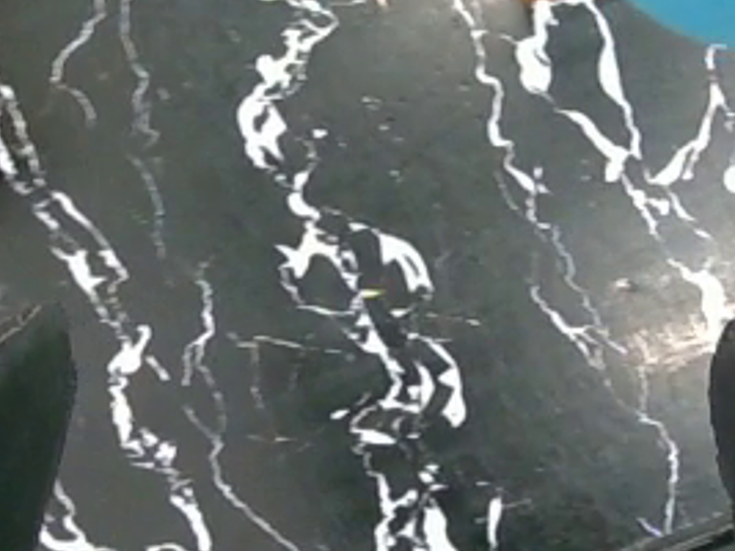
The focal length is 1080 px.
| estimated depth of pixel (686,516) | 41.5 centimetres |
| estimated 3D distance, pixel (587,455) to pixel (439,9) | 17.8 centimetres |
| pixel (587,455) depth value | 41.6 centimetres |
| depth reading for pixel (524,312) | 41.1 centimetres |
| camera depth of pixel (535,417) | 41.6 centimetres |
| pixel (673,196) to pixel (26,56) straight line | 25.5 centimetres |
| pixel (686,516) distance from pixel (524,312) | 10.0 centimetres |
| range to pixel (26,56) | 42.1 centimetres |
